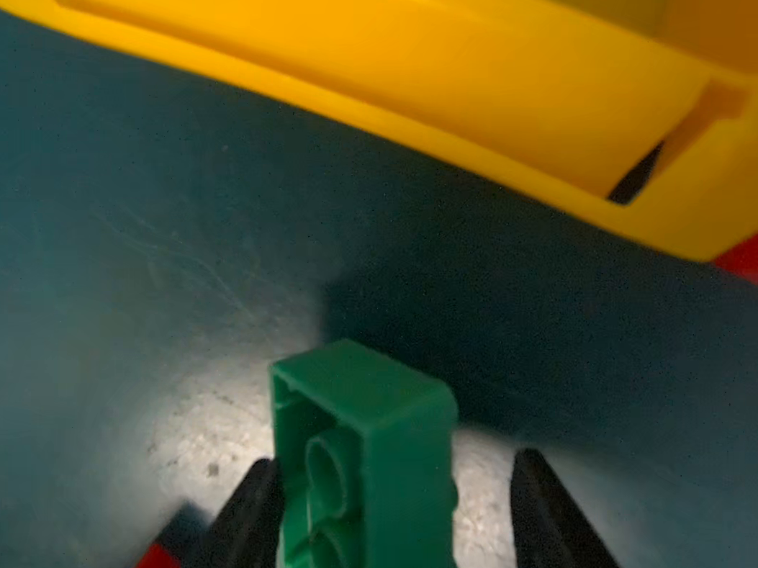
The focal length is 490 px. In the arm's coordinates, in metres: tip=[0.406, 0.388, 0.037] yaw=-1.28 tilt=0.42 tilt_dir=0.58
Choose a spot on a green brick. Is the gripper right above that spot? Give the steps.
Green brick: pixel (369, 525)
Where the gripper would land: (371, 488)
Error right in the picture ≈ 0.002 m
Error up in the picture ≈ 0.008 m, ignoring height (the point only appears below the landing spot because of the viewpoint)
Picture right, in the arm's axes = (cos(yaw), sin(yaw)) = (cos(-1.28), sin(-1.28)) = (0.287, -0.958)
Picture up, in the arm's axes = (-sin(yaw), cos(yaw)) = (0.958, 0.287)
Move = error right · picture right + error up · picture up = 0.002 · (0.287, -0.958) + 0.008 · (0.958, 0.287) = (0.008, 0.000) m
New position = tip + move = (0.406, 0.388) + (0.008, 0.000) = (0.414, 0.388) m
Distance to move = √(0.008² + 0.000²) = 0.008 m
Lined up (within 0.02 m)? 0.008 < 0.02, so yes
